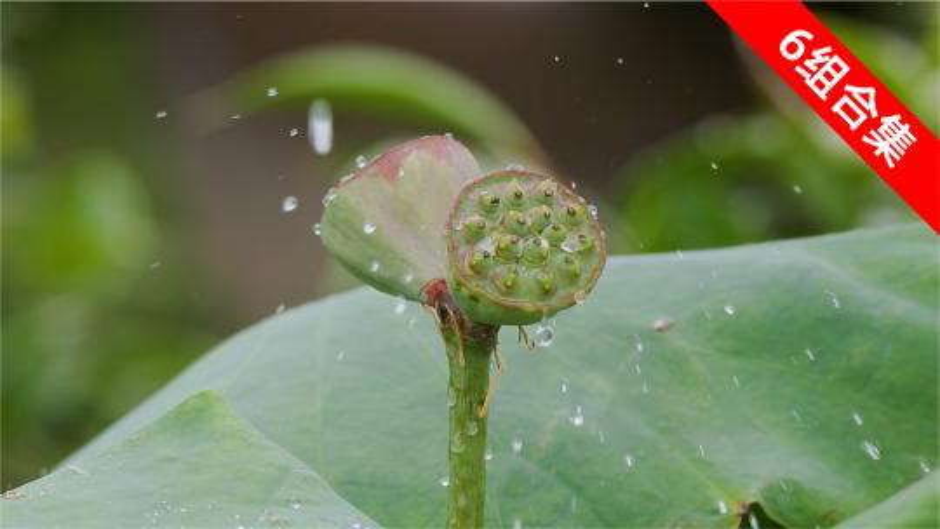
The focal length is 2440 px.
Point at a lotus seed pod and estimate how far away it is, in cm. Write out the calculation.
Pixel: (401, 214)
Edge pixels: (352, 272), (460, 145)
Apparent span = sqrt((460 - 352)^2 + (272 - 145)^2) = 167 px
Physical span: about 7.1 cm
Distance = focal length * physical span / apparent span = 2440 * 7.1 / 167 = 103.7 cm
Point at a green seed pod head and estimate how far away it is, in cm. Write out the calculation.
Pixel: (521, 249)
Edge pixels: (448, 281), (596, 218)
Apparent span = sqrt((596 - 448)^2 + (281 - 218)^2) = 161 px
Physical span: about 6.6 cm
Distance = focal length * physical span / apparent span = 2440 * 6.6 / 161 = 100.0 cm
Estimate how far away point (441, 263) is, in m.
1.030
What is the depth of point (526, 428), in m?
1.347
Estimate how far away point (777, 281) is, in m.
1.469
